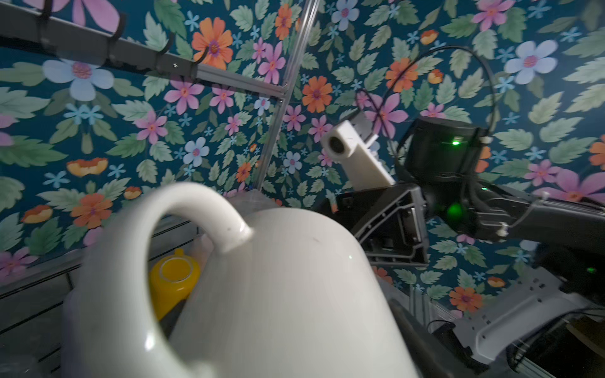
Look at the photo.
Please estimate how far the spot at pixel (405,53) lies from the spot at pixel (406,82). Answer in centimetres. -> 7.5 cm.
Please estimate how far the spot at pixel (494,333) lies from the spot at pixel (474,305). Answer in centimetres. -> 43.1 cm.
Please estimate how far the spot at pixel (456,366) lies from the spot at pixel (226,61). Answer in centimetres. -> 65.7 cm.
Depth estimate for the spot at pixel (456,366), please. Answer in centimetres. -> 5.9 cm.
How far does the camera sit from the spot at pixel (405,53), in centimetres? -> 62.4 cm.
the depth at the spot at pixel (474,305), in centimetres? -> 68.5 cm.
